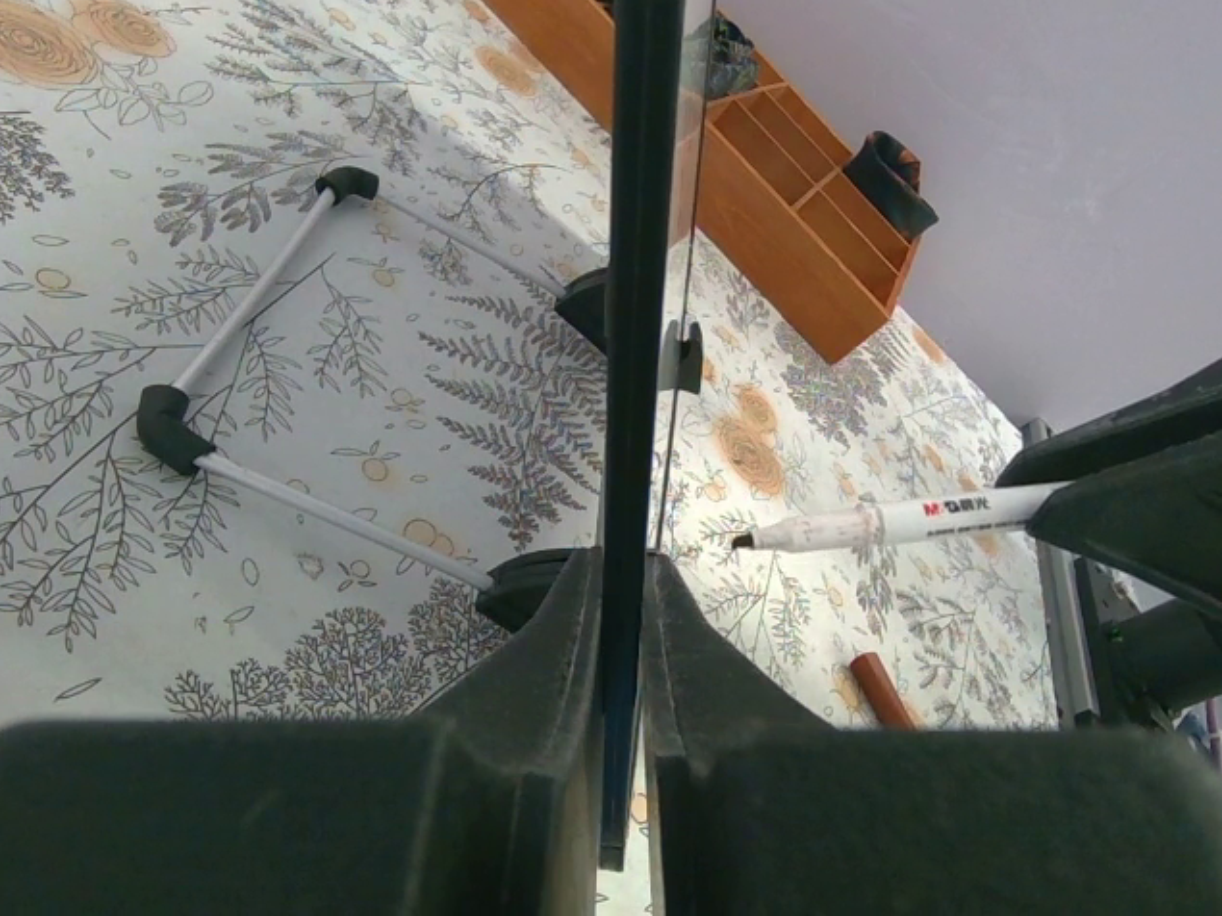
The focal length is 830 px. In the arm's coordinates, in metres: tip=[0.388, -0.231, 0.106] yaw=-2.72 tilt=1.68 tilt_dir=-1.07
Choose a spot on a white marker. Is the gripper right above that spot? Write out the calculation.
White marker: pixel (990, 510)
Where the gripper would land: (382, 784)
Error right in the picture ≈ 0.081 m
Error up in the picture ≈ 0.037 m
Picture right, in the arm's axes = (cos(yaw), sin(yaw)) = (cos(-2.72), sin(-2.72)) = (-0.912, -0.409)
Picture up, in the arm's axes = (-sin(yaw), cos(yaw)) = (0.409, -0.912)
Move = error right × picture right + error up × picture up = 0.081 × (-0.912, -0.409) + 0.037 × (0.409, -0.912) = (-0.059, -0.067) m
Target = tip + move = (0.388, -0.231) + (-0.059, -0.067) = (0.329, -0.298) m
Length of the move = √((-0.059)² + (-0.067)²) = 0.089 m
Lined up (within 0.02 m)? 0.089 ≥ 0.02, so no
